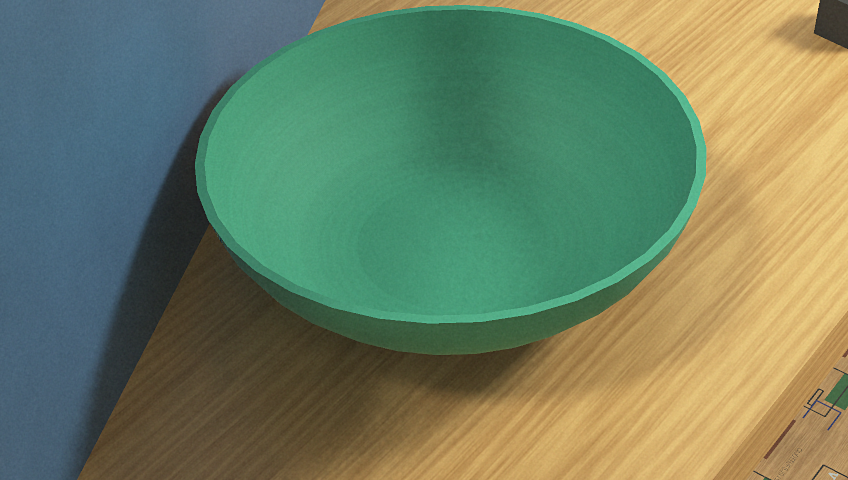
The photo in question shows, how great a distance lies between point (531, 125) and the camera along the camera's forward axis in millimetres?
484

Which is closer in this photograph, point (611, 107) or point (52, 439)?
point (52, 439)

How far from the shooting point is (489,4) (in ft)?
1.872

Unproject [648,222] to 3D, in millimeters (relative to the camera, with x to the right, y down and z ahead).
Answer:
(71, -6, 434)

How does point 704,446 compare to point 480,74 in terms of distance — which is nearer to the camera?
point 704,446

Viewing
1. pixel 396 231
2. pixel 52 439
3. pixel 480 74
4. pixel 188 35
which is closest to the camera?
pixel 52 439

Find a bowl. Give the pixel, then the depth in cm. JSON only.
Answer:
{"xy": [451, 176], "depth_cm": 48.1}

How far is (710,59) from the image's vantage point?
1.756 feet

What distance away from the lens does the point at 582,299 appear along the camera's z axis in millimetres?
374

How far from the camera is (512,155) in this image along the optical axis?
483 millimetres

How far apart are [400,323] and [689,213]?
0.093 meters

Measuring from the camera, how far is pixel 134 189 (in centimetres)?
40.6

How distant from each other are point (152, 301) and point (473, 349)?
110 mm

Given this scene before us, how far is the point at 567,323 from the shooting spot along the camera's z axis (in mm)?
384

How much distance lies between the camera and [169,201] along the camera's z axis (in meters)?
0.434

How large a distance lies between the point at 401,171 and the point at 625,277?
4.97 inches

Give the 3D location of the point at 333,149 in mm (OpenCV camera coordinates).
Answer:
(-32, -32, 479)

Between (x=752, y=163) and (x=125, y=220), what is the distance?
0.222m
